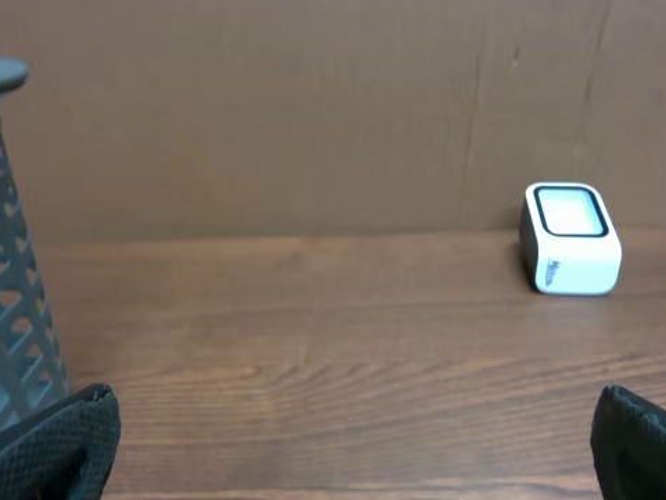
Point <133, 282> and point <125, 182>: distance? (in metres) about 0.154 metres
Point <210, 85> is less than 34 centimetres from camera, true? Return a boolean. false
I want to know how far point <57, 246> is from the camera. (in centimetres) about 65.5 centimetres
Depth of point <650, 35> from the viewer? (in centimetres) about 51.5 centimetres
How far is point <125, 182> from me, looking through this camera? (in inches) about 24.8 inches
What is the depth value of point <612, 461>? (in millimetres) about 85 millimetres
